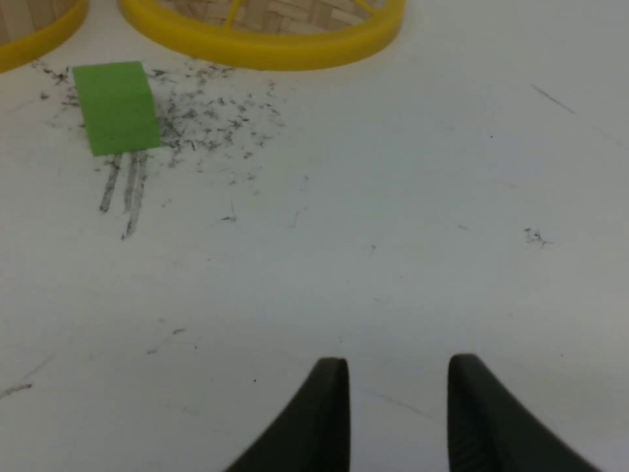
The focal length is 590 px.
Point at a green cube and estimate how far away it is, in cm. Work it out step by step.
Position in the image: (112, 84)
Opposite edges: (109, 63), (125, 151)
Size in the image = √((125 − 109)² + (151 − 63)²) = 89 px
Actual size ≈ 3.9 cm
Depth = focal length × actual size ÷ size in the image = 590 × 3.9 ÷ 89 = 25.9 cm
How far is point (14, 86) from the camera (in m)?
0.294
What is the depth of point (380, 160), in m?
0.291
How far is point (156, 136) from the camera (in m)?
0.273
